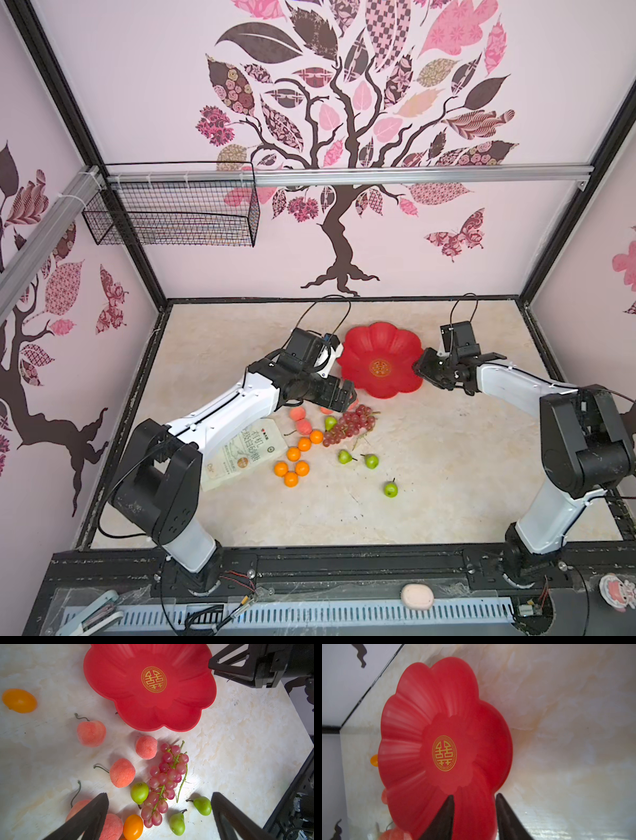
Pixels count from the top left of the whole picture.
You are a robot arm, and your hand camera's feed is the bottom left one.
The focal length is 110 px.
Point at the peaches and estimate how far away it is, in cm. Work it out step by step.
Position in the image: (122, 773)
Opposite edges: (114, 763), (130, 783)
Size in pixels = √((130 - 114)² + (783 - 763)²) = 26 px
Actual size ≈ 3.9 cm
Depth = focal length × actual size / size in pixels = 110 × 3.9 / 26 = 16.5 cm
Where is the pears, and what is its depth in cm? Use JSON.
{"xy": [202, 805], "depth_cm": 21.8}
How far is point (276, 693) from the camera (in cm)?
38.7
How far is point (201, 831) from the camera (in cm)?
23.5
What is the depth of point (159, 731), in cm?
23.9
